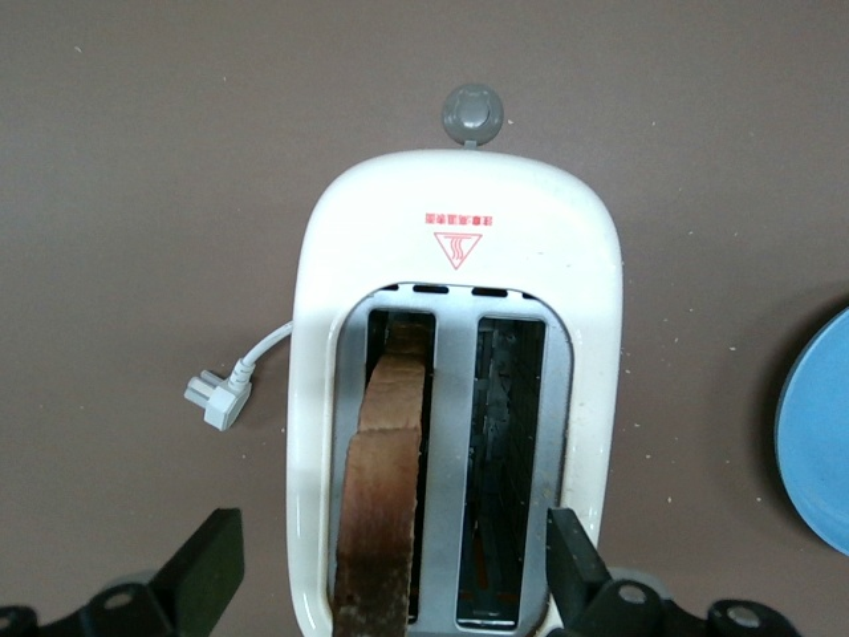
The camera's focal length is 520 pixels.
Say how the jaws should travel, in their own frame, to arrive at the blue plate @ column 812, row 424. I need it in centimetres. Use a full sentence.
In the tool frame, the offset from the fingertips to the blue plate @ column 812, row 424 is 27.2 centimetres to the right, 2.2 centimetres down and 18.3 centimetres forward.
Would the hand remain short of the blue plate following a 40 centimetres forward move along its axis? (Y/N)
N
